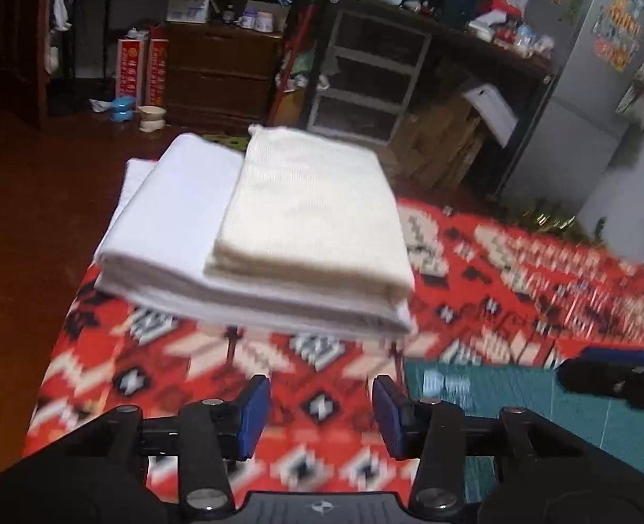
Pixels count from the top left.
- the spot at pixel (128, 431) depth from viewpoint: 3.0in
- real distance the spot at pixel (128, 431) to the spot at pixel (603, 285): 25.7in
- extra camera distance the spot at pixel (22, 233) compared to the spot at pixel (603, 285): 17.7in
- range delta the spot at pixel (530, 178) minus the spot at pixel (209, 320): 51.5in
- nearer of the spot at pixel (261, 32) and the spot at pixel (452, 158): The spot at pixel (261, 32)
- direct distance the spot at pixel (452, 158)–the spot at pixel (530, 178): 15.2in
